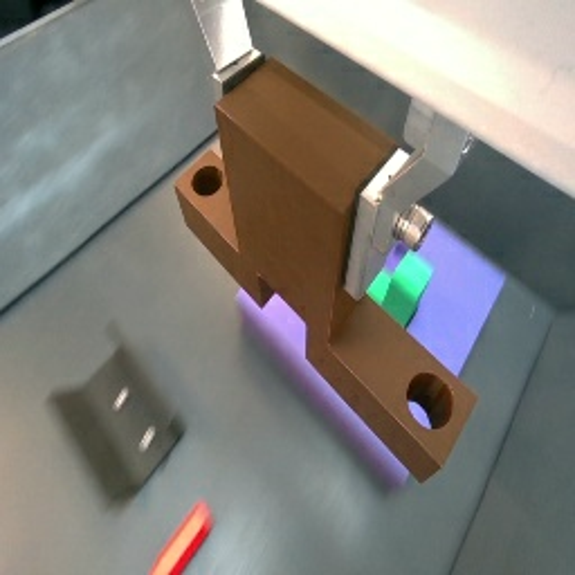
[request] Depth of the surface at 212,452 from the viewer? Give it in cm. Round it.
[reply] Roughly 39 cm from the viewpoint.
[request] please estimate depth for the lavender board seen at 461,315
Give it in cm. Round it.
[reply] Approximately 40 cm.
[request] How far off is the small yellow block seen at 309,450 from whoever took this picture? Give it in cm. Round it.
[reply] I can't see the small yellow block here.
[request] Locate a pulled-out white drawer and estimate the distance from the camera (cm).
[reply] I can't answer that: there isn't a pulled-out white drawer in the photo.
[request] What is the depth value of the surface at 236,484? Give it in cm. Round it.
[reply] About 37 cm from the camera.
